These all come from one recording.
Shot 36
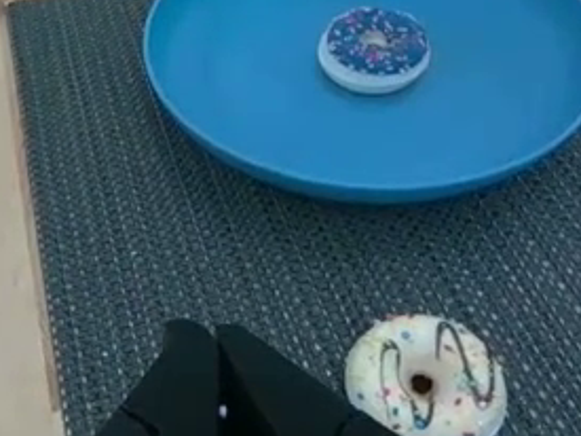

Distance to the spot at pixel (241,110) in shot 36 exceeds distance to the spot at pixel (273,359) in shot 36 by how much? Subtracting the depth of the spot at pixel (273,359) in shot 36 from that of the spot at pixel (241,110) in shot 36 gives 22.3 centimeters.
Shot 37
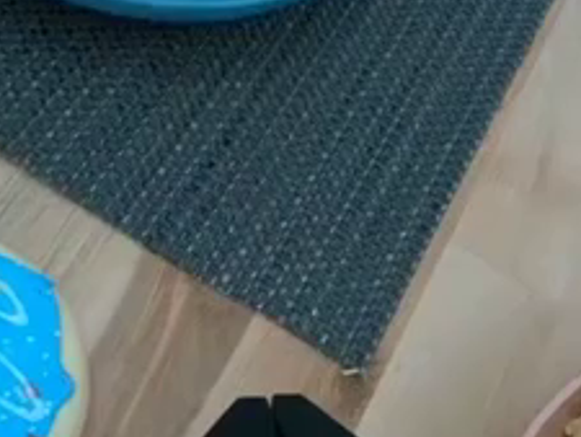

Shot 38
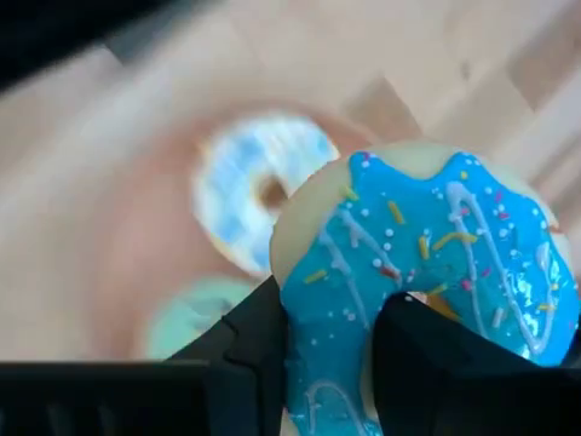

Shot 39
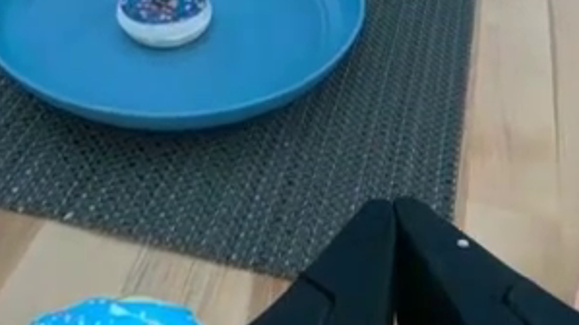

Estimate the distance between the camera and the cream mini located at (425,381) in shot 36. From the look of it, the cream mini located at (425,381) in shot 36 is 23.9 centimeters from the camera.
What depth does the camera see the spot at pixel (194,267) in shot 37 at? The distance between the camera and the spot at pixel (194,267) in shot 37 comes out to 27.3 centimeters.
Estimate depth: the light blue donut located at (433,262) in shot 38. The distance between the lens and the light blue donut located at (433,262) in shot 38 is 8.3 centimeters.
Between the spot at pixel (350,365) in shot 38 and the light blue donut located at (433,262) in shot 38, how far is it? Taking depth into account, the light blue donut located at (433,262) in shot 38 and the spot at pixel (350,365) in shot 38 are 2.8 centimeters apart.
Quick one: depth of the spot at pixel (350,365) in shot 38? The camera sees the spot at pixel (350,365) in shot 38 at a depth of 8.2 centimeters.
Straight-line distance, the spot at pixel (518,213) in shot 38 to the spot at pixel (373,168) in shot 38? As the crow flies, the spot at pixel (518,213) in shot 38 to the spot at pixel (373,168) in shot 38 is 3.5 centimeters.
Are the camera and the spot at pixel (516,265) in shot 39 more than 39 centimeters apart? no
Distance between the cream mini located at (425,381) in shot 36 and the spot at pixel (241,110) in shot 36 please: Measured in 3D, the distance from the cream mini located at (425,381) in shot 36 to the spot at pixel (241,110) in shot 36 is 14.4 centimeters.
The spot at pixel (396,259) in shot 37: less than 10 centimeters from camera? no
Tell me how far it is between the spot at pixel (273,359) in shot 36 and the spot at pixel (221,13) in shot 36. The distance separating the spot at pixel (273,359) in shot 36 and the spot at pixel (221,13) in shot 36 is roughly 28.6 centimeters.
